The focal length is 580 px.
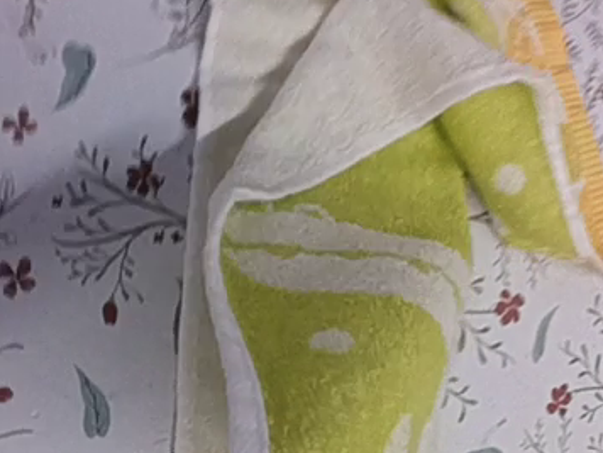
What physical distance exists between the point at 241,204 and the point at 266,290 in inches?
1.33

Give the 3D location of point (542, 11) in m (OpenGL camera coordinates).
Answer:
(0.136, 0.121, -0.292)

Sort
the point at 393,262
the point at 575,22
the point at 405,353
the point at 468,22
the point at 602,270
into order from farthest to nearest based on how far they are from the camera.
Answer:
the point at 575,22
the point at 602,270
the point at 468,22
the point at 393,262
the point at 405,353

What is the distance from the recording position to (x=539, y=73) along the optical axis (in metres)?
0.221

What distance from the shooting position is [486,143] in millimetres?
233

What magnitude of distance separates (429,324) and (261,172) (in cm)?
8.0

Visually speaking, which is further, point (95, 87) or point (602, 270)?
point (602, 270)

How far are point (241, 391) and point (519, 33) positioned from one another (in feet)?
0.797

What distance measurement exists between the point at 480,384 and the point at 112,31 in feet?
0.718

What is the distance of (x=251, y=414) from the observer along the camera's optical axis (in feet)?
0.335

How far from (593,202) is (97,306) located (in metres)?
0.251

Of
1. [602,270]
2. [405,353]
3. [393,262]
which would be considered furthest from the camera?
[602,270]

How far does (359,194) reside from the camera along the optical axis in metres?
0.224

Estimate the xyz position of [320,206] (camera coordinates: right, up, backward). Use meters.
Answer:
(0.007, 0.008, -0.218)

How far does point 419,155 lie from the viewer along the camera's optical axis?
0.240 meters

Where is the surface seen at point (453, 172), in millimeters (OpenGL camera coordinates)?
(67, 24, -247)

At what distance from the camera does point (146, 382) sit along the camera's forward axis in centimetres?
19.7

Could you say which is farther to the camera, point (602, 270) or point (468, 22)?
point (602, 270)

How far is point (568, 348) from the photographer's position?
0.908 feet

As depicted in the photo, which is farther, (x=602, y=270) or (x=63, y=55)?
(x=602, y=270)

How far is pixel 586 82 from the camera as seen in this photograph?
11.97 inches

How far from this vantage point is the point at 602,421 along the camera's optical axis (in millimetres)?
284

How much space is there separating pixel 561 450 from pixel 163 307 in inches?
8.63
